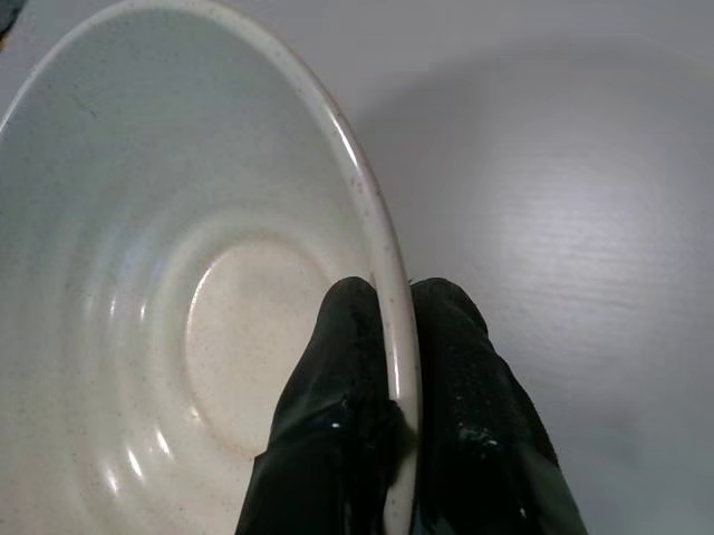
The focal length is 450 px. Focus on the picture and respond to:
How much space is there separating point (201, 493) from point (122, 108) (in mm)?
117

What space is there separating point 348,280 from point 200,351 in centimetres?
8.8

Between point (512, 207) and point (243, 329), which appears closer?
point (243, 329)

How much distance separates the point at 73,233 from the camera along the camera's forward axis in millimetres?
153

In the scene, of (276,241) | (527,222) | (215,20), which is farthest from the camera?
(527,222)

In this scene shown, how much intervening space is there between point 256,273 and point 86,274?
68mm

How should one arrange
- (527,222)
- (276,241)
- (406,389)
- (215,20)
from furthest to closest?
1. (527,222)
2. (276,241)
3. (215,20)
4. (406,389)

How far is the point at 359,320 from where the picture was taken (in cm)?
7.0

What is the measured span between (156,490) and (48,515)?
0.111ft

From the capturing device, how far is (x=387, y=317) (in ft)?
0.216

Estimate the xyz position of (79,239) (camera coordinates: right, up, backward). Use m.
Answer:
(-0.095, 0.008, -0.154)

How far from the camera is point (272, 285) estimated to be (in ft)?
0.433

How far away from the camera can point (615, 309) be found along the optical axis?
0.157 metres

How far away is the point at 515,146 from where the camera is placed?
0.189 m

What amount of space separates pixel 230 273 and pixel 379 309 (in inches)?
3.24

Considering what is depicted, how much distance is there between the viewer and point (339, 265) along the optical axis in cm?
11.3

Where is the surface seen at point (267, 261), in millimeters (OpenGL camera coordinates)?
(-27, 0, -134)

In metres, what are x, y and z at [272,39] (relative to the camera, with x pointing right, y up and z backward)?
(-0.015, 0.039, -0.078)

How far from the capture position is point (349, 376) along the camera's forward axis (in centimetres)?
6.2

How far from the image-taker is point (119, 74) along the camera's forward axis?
11.9cm

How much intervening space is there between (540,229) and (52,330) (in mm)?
185

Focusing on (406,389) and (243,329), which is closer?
(406,389)

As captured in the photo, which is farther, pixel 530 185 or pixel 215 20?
pixel 530 185
